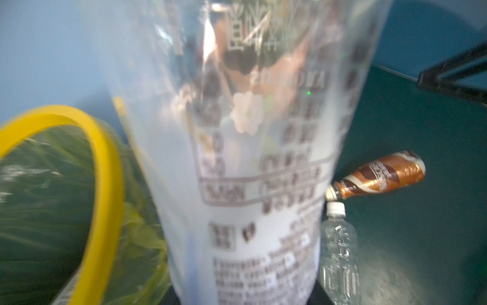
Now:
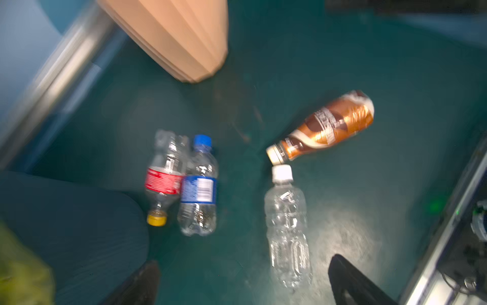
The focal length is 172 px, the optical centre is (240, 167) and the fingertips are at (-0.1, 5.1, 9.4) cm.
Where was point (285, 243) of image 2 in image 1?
[337, 268]
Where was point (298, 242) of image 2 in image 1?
[350, 270]
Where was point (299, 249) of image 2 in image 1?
[350, 276]
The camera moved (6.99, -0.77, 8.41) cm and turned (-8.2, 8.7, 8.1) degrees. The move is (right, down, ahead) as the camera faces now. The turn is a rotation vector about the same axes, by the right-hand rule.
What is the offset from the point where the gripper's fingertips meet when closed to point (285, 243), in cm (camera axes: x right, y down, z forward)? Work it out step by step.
Match in image 1: (337, 268)
Lens distortion: small
With the camera's turn undone = (337, 268) rotated by (8.2, -8.7, -8.1) degrees = (310, 221)
Disparity in x = 310 - 285 = 25 px
Pixels from centre = 310 - 240 = 70 px
Depth = (focal length * move right - pixels from centre * move ahead) / disparity = (172 * 6.99 - 70 * 8.41) / 25 = (1202.28 - 588.7) / 25 = 613.58 / 25 = 24.5 cm
Right of the camera: about 6.3 cm
Down from the camera: about 9.9 cm
Offset = (right, down, depth) - fingertips = (6.3, 9.9, 24.5) - (-0.1, 5.1, 9.4) = (6.4, 4.8, 15.1) cm
Would closing now pinch that exact spot? no
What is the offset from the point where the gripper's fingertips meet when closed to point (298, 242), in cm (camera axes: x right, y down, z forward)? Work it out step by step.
Match in image 1: (350, 270)
Lens distortion: small
With the camera's turn undone = (350, 270) rotated by (8.2, -8.7, -8.1) degrees = (321, 220)
Disparity in x = 321 - 298 = 23 px
Pixels from centre = 321 - 240 = 81 px
Depth = (focal length * move right - pixels from centre * move ahead) / disparity = (172 * 6.99 - 81 * 8.41) / 23 = (1202.28 - 681.21) / 23 = 521.07 / 23 = 22.7 cm
Right of the camera: about 7.6 cm
Down from the camera: about 9.1 cm
Offset = (right, down, depth) - fingertips = (7.6, 9.1, 22.7) - (-0.1, 5.1, 9.4) = (7.7, 4.0, 13.3) cm
Would closing now pinch that exact spot? no
